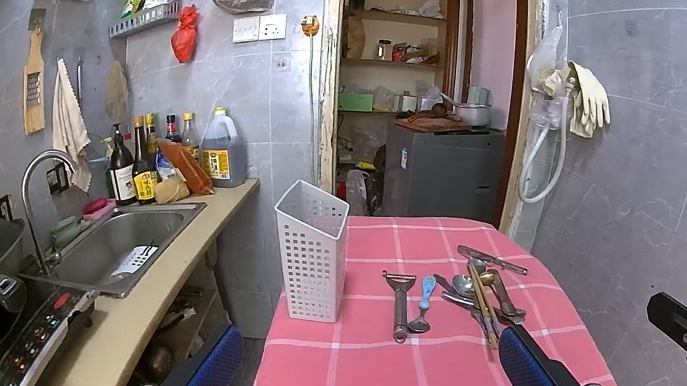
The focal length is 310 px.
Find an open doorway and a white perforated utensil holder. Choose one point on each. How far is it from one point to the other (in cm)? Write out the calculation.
Open doorway: at (427, 92), depth ≈ 193.8 cm
White perforated utensil holder: at (313, 252), depth ≈ 35.9 cm
Gap across the image ≈ 113.3 cm
Depth gap = 193.8 - 35.9 = 157.9 cm
Total distance = √(gap across the image² + depth gap²) = √(113.3² + 157.9²) = 194.3 cm
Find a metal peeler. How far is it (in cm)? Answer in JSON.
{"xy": [400, 306], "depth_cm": 43.1}
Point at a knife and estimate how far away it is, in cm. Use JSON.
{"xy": [502, 295], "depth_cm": 45.5}
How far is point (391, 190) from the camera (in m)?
1.703
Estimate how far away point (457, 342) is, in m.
0.377
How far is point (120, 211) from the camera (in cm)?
68.4
